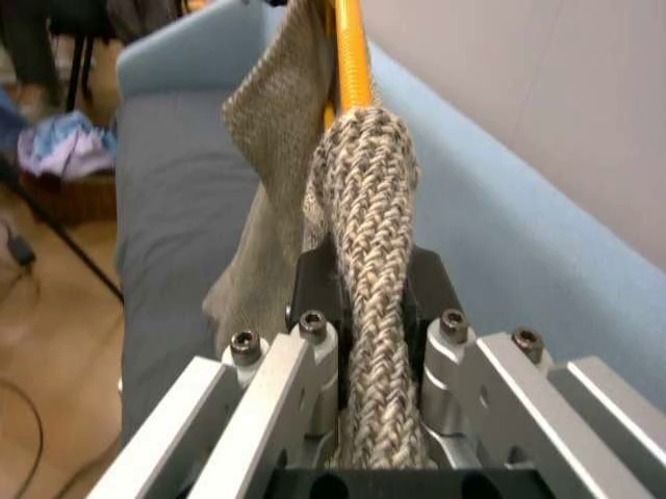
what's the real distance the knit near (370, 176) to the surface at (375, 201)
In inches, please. Approximately 0.3 inches
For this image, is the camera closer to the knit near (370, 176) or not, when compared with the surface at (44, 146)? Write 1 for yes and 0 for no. 1
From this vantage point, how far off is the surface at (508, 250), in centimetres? Approximately 55.9 centimetres
